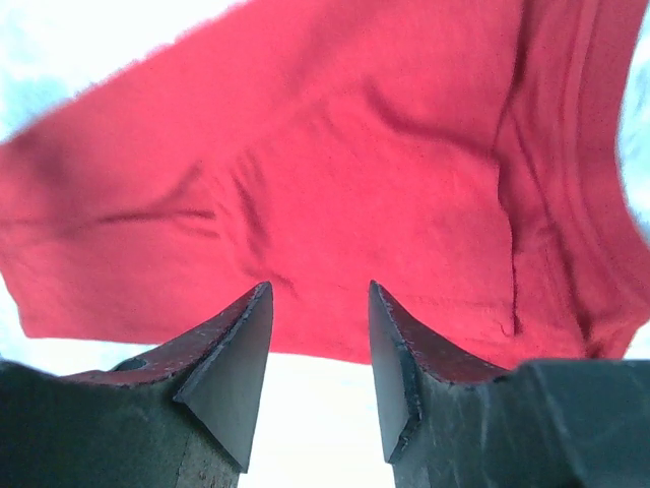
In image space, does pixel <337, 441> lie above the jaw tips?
no
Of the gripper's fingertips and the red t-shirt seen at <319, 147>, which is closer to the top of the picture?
the red t-shirt seen at <319, 147>
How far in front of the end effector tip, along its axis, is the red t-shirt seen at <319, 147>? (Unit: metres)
0.128 m
